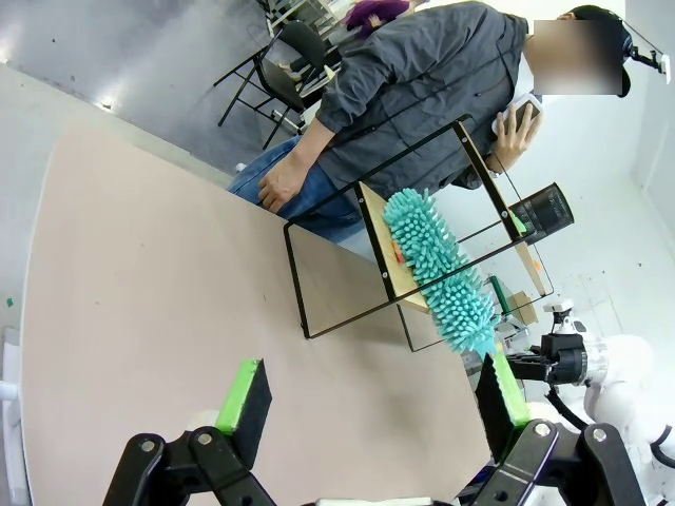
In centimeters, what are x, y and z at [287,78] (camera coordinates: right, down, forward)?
(-28.9, -103.1, 200.8)

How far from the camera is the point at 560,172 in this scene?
2.558 m

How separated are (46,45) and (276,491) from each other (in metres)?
1.769

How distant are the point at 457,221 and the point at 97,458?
9.993 feet

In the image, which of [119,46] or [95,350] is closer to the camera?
[95,350]

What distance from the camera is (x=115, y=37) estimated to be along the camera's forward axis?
4.757 ft

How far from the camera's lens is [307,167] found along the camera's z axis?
0.699m

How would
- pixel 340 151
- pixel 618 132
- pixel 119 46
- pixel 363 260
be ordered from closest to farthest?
pixel 340 151 → pixel 363 260 → pixel 119 46 → pixel 618 132

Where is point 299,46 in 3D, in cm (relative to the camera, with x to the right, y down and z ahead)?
(-20.7, -112.9, 181.5)

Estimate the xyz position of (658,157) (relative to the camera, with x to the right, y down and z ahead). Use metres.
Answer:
(2.468, -0.778, 2.108)

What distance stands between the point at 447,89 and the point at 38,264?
68.5 cm

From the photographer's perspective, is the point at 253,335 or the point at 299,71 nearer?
the point at 253,335

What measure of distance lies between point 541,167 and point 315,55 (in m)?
1.796

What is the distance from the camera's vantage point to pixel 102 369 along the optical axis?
0.948ft

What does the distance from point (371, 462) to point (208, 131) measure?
1742 millimetres

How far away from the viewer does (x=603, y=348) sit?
54.2 cm

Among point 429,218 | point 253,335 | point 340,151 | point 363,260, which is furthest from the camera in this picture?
point 363,260

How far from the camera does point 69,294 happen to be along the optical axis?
0.956 ft

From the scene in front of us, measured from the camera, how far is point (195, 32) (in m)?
2.129

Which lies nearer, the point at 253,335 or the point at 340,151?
the point at 253,335

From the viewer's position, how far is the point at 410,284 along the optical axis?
22.14 inches

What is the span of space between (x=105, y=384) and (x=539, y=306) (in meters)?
3.348

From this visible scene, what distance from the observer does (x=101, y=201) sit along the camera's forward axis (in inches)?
14.38
